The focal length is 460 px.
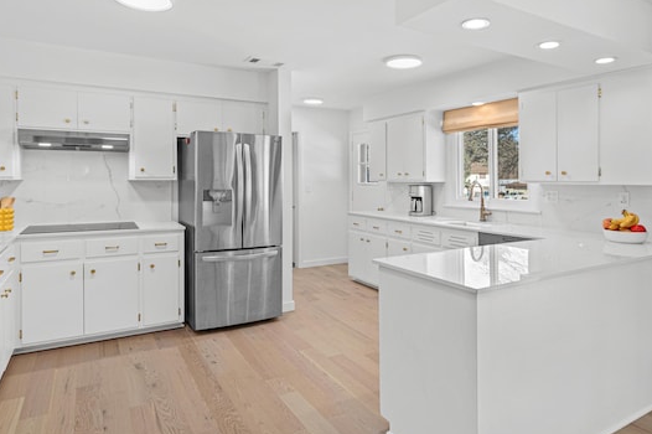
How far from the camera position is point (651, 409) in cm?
262

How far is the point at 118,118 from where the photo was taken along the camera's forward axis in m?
4.15

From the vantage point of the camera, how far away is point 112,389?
2.97 m

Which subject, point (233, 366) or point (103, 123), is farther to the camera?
point (103, 123)

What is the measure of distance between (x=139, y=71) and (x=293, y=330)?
8.97ft

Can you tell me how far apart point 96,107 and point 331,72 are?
228 cm

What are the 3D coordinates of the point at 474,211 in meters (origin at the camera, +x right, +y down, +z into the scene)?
(1.62, -0.06, 4.97)

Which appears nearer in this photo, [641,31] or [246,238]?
[641,31]

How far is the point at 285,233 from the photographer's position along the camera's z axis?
455 centimetres

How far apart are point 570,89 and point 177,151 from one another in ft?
11.6

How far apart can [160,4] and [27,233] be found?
2074 mm

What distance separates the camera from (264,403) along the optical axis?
9.08ft

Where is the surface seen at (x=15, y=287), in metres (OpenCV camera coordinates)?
(-2.32, 0.52, 3.45)

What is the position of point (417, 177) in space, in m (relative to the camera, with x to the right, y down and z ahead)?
(1.08, -0.46, 5.37)

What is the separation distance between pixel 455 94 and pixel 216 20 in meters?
2.63

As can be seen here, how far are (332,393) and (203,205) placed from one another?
199 cm

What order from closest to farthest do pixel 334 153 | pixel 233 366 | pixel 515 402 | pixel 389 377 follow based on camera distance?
1. pixel 515 402
2. pixel 389 377
3. pixel 233 366
4. pixel 334 153

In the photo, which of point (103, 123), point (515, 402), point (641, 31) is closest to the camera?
point (515, 402)

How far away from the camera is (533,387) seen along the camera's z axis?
2.01 metres

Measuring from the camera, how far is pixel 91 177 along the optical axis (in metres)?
4.33

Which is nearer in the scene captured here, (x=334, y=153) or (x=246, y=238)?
(x=246, y=238)

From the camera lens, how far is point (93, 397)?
9.42ft

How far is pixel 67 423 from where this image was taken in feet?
8.41
